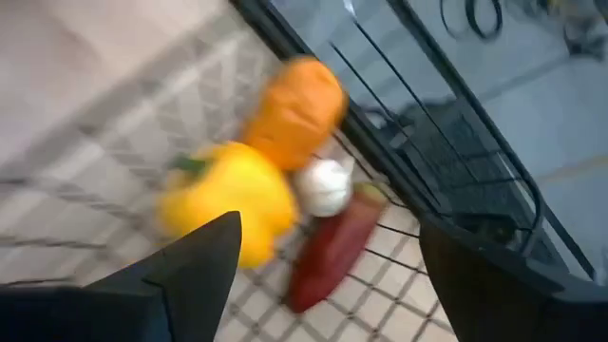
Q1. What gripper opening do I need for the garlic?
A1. roughly 4.3 cm

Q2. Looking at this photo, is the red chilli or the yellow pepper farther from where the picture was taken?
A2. the red chilli

